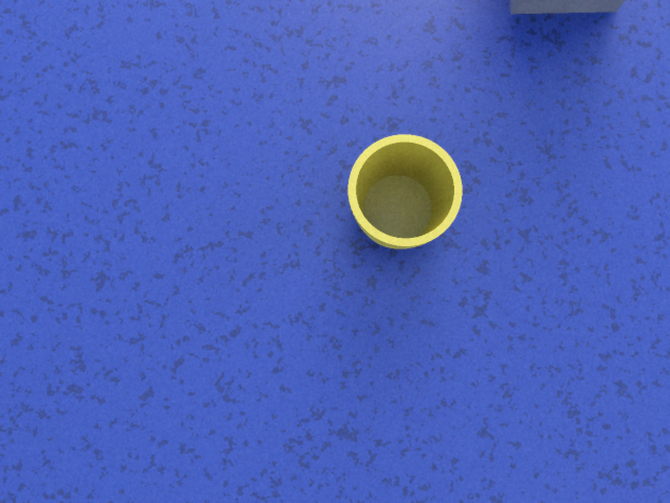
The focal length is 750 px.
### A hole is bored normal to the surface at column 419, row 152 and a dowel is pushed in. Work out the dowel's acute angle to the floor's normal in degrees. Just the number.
85

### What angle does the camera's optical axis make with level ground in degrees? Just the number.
82

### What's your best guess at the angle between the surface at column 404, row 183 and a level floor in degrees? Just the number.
0

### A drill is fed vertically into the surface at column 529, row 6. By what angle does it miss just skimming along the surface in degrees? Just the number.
0

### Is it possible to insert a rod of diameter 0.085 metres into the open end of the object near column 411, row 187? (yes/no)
no

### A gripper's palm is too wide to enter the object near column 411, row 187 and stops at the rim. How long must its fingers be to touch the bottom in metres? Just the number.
0.041

